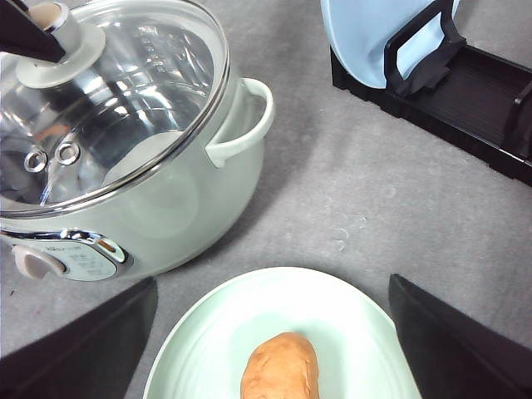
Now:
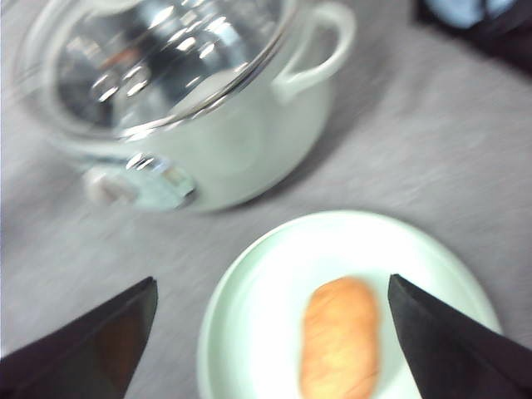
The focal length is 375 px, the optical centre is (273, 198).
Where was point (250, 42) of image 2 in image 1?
[182, 109]
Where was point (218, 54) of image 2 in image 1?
[151, 121]
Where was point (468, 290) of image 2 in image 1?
[396, 334]
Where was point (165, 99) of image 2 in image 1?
[98, 169]
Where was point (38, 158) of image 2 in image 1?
out of view
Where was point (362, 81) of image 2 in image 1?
[290, 141]
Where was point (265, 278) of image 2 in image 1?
[206, 341]
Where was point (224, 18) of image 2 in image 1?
[155, 88]
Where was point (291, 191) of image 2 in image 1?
[229, 249]
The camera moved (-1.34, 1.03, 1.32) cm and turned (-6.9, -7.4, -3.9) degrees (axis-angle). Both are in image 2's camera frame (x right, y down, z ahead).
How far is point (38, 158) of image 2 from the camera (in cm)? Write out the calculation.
Match in image 1: out of view, so can't triangulate
Depth ≈ 46.1 cm
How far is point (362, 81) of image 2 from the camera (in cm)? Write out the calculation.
Match in image 1: (290, 141)
Lens distortion: small
Without the rotation = (290, 141) rotated by (6.9, 7.4, 3.9) degrees = (346, 95)
Parallax in x = 346 - 362 = -16 px
Pixels from centre = 346 - 273 = 73 px
Depth = (focal length · move right - pixels from centre · move ahead) / parallax = (375 · (-1.34) - 73 · 1.32) / (-16) = (-502.5 - 96.36) / (-16) = -598.86 / (-16) = 37.4 cm
